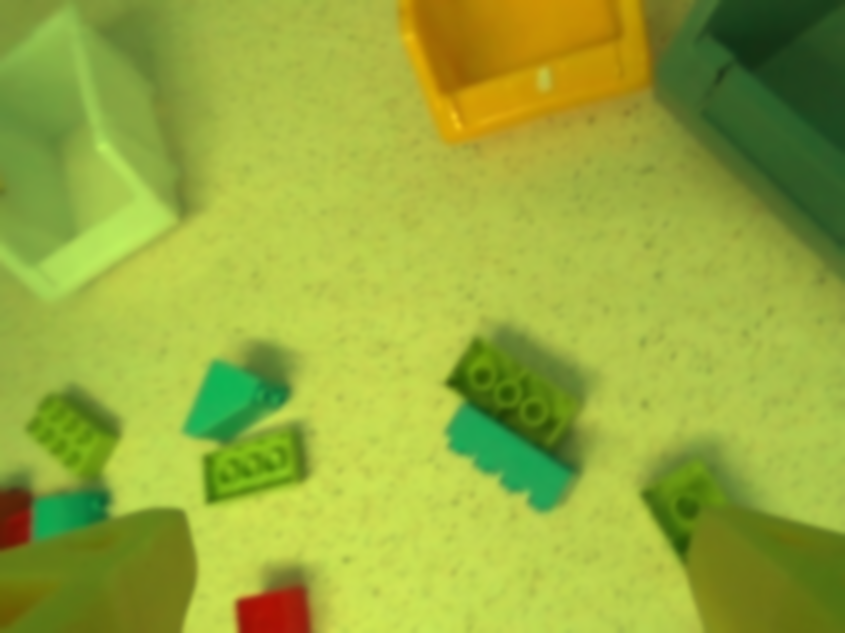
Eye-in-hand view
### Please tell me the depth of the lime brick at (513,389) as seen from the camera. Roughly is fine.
13 inches

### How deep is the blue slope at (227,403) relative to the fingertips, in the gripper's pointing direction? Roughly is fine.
9 inches

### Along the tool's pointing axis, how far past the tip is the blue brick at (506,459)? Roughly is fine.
7 inches

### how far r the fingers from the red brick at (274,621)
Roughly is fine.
11 inches

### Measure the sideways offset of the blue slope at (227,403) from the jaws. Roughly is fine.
5 inches to the left

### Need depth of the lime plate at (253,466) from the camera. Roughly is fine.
15 inches

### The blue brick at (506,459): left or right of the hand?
right

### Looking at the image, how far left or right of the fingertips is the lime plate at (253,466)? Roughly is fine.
4 inches to the left

